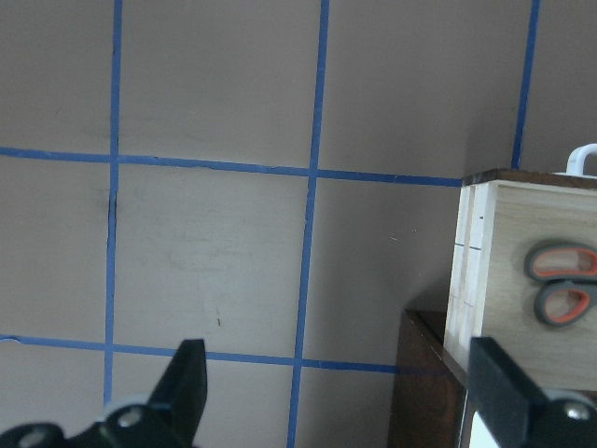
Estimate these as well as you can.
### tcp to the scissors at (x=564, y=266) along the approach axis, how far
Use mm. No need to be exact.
239 millimeters

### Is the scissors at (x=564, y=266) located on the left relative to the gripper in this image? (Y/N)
N

